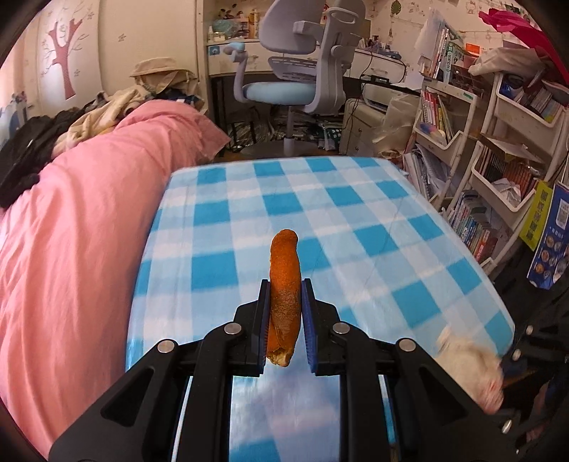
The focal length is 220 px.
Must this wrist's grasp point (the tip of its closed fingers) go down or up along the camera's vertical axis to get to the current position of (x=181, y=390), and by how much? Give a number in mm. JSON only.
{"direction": "down", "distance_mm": 17}

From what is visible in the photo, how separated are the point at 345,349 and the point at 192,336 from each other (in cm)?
17.8

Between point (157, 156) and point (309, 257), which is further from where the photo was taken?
point (157, 156)

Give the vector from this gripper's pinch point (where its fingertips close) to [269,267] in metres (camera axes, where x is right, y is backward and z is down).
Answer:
(-0.016, -0.124, 0.008)

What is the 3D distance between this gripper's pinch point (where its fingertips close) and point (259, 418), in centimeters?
12.3

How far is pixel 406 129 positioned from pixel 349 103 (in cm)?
47.4

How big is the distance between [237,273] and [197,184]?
209 mm

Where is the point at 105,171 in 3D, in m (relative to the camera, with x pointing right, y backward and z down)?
(-0.355, -0.317, -0.119)

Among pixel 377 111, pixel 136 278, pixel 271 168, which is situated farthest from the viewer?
pixel 377 111

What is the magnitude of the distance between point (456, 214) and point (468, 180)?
0.513 feet

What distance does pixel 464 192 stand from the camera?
0.641 m

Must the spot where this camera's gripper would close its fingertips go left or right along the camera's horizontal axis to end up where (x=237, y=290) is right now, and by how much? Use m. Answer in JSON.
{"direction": "left", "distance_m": 0.050}

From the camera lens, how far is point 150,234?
27.9 cm

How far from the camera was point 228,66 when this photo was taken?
2.981 ft

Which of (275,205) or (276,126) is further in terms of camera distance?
(276,126)

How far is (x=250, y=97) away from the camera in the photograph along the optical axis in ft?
2.292

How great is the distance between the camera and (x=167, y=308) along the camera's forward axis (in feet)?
0.666

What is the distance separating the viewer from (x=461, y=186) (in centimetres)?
63.0

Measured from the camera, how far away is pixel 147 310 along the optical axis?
19.7cm

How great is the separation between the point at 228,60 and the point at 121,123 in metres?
0.708

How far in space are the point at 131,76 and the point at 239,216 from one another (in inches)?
44.61

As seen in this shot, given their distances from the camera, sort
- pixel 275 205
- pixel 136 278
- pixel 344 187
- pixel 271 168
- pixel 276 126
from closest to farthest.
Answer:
pixel 136 278
pixel 275 205
pixel 344 187
pixel 271 168
pixel 276 126

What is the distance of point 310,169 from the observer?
1.390 ft

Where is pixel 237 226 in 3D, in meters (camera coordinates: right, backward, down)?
(-0.064, -0.301, -0.006)

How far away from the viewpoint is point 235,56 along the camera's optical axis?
0.550 metres

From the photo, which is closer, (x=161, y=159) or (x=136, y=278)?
(x=136, y=278)

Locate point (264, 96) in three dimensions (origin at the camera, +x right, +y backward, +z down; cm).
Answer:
(-6.5, -65.0, -46.1)
